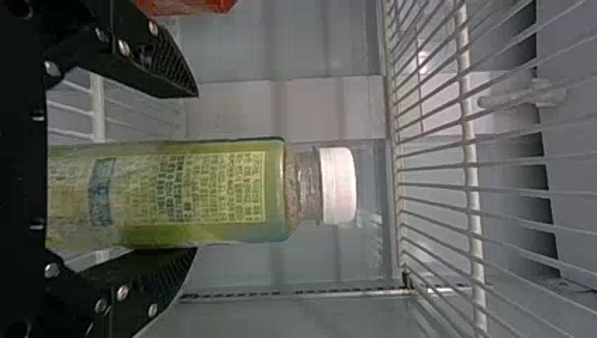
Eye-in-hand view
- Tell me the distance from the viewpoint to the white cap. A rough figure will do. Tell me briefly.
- Close to 15 centimeters.
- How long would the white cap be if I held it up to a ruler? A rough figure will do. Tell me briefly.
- I make the white cap about 4 centimeters.
